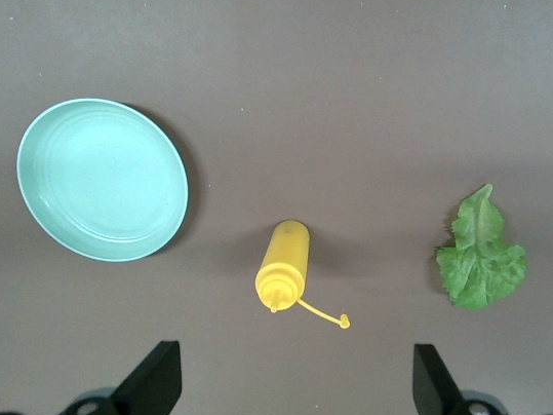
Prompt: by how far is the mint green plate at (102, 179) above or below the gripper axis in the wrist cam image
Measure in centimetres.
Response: 5.8 up

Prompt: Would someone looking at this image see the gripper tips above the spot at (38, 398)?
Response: Yes

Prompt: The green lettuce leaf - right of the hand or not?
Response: Yes

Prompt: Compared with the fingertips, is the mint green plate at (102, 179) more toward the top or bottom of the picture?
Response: Top

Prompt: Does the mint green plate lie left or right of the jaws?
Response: left

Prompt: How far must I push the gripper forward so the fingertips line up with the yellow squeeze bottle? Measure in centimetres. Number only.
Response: 21.7

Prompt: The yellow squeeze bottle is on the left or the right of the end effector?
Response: left

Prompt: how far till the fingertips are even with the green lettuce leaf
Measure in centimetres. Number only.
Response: 34.9

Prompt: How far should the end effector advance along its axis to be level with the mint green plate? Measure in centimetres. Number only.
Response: 33.2

